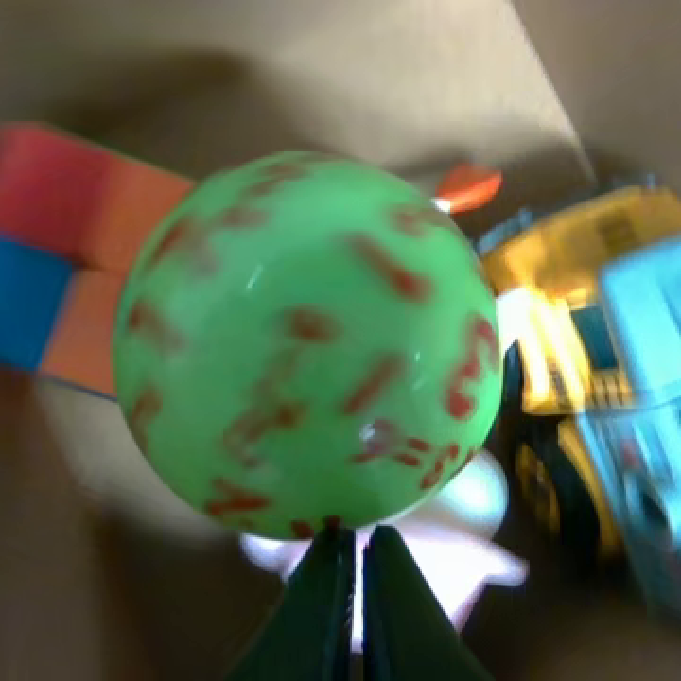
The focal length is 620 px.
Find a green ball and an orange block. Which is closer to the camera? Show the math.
Green ball: at (309, 347), depth ≈ 8.2 cm
Orange block: at (76, 362), depth ≈ 12.3 cm
Comparison: 8.2 < 12.3
Answer: green ball
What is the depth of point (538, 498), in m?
0.163
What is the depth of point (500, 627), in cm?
17.2
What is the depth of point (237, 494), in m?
0.086
